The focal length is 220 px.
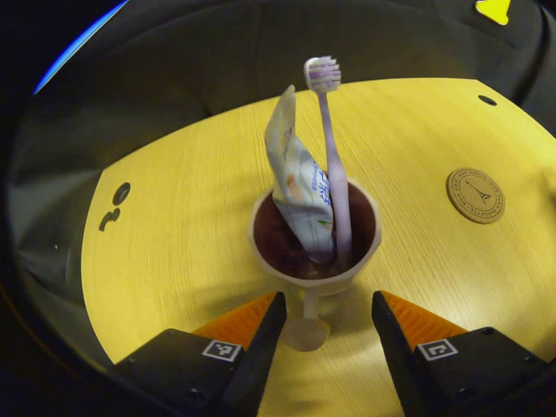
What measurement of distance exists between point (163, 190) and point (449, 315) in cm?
40.4

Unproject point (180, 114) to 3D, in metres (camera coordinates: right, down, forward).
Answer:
(-0.190, -0.187, 0.331)

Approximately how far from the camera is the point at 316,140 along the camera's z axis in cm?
28.2

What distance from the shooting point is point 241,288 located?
0.20 metres

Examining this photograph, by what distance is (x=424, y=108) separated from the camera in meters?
0.28

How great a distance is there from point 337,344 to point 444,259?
0.474 ft

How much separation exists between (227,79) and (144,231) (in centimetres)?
29.2

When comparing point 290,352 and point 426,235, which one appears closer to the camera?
point 290,352

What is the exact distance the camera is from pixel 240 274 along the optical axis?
0.21 meters

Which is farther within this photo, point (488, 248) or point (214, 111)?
point (214, 111)

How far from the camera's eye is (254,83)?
1.013 ft

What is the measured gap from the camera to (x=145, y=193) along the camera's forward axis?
0.31 meters

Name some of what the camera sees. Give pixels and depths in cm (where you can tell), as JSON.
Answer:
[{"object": "round brown coaster", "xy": [475, 196], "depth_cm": 18.1}, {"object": "cream cup", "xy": [316, 270], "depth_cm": 18.0}, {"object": "yellow wooden desktop", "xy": [181, 222], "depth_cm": 26.1}, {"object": "white toothpaste tube", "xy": [298, 182], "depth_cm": 11.3}, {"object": "pink toothbrush", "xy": [333, 169]}]

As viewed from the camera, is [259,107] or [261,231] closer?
[261,231]

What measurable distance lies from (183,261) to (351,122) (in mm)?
319

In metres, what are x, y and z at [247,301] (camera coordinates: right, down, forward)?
(-0.035, 0.104, 0.196)

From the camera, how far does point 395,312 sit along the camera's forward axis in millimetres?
99

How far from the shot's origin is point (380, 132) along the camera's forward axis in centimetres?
26.7
